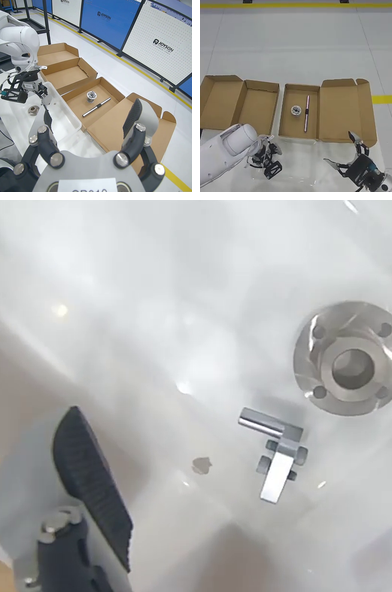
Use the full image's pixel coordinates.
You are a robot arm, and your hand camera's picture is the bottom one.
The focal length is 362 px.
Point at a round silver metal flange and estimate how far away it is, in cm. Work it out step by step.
Pixel: (350, 369)
Edges: (352, 301), (352, 414)
Size in pixels = 414 - 301 = 113 px
Actual size ≈ 5.4 cm
Distance from the camera = focal length · actual size / size in pixels = 362 · 5.4 / 113 = 17.3 cm
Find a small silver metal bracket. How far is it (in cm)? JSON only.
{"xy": [278, 456], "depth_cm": 19.3}
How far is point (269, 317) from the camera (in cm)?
17.8
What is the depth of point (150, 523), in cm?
19.3
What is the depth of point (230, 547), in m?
0.212
